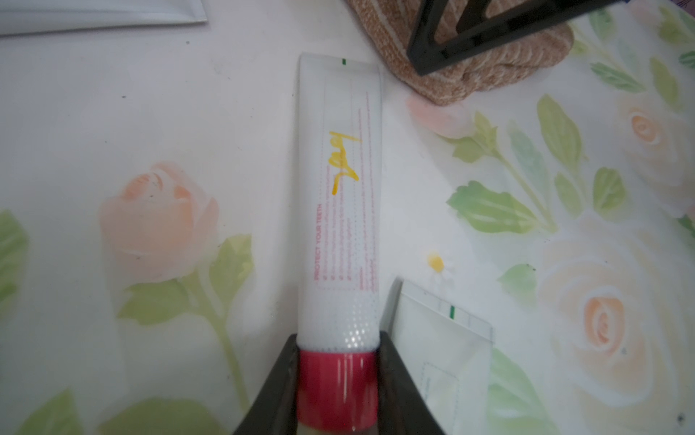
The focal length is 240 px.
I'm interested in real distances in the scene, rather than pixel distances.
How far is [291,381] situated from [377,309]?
0.042 meters

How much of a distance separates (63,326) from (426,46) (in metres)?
0.184

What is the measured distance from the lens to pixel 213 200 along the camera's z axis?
108 millimetres

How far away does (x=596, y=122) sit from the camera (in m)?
0.172

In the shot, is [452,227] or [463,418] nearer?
[463,418]

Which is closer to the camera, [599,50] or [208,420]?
[208,420]

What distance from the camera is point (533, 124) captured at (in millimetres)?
160

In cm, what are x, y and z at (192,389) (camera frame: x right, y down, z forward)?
(-5.4, 6.0, 8.8)

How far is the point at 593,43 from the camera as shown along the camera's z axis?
7.84 inches

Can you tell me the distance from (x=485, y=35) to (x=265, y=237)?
0.127 m

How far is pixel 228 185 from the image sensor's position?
0.111m

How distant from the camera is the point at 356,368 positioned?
0.083 meters

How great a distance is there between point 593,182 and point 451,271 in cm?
12.1

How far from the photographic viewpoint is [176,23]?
129 mm

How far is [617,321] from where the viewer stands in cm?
12.8

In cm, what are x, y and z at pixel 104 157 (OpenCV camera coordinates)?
(-10.3, -2.2, 10.5)

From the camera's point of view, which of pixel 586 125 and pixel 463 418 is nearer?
pixel 463 418

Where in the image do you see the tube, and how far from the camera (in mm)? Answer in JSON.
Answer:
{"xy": [341, 196], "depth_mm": 112}
